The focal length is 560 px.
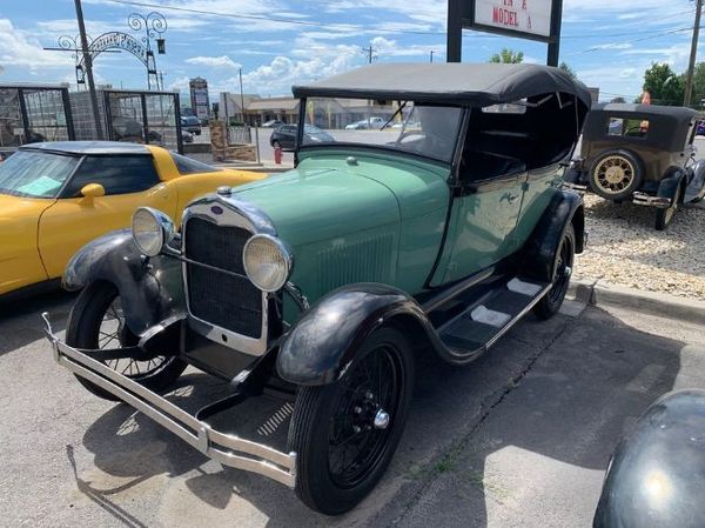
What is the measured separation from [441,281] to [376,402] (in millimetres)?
1262

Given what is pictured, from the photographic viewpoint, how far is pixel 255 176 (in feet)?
21.1

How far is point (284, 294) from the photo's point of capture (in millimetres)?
2693

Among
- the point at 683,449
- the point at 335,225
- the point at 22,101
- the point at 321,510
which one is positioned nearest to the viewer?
the point at 683,449

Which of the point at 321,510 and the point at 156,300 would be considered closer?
the point at 321,510

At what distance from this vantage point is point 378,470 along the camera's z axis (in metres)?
2.64

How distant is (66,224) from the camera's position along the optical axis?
482 cm

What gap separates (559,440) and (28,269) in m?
4.22

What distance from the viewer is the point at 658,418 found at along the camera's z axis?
6.50ft

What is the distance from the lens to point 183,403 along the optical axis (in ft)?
11.1

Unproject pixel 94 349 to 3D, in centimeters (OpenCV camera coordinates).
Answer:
(-141, 47, 304)

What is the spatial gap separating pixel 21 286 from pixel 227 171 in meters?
2.49

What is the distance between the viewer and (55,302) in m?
5.09

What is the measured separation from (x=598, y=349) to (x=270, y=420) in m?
2.57

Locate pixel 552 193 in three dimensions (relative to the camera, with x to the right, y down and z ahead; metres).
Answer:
(1.75, -0.62, 4.86)

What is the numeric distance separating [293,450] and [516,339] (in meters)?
2.71

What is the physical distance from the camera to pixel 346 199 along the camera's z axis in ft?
9.64

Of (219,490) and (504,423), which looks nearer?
(219,490)

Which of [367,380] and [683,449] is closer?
[683,449]

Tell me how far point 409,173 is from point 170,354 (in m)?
1.72

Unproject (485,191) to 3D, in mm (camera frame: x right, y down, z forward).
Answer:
(886, -484, 3705)

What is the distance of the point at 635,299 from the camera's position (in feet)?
16.5

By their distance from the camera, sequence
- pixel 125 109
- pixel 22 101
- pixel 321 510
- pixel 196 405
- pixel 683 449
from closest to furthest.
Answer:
1. pixel 683 449
2. pixel 321 510
3. pixel 196 405
4. pixel 22 101
5. pixel 125 109
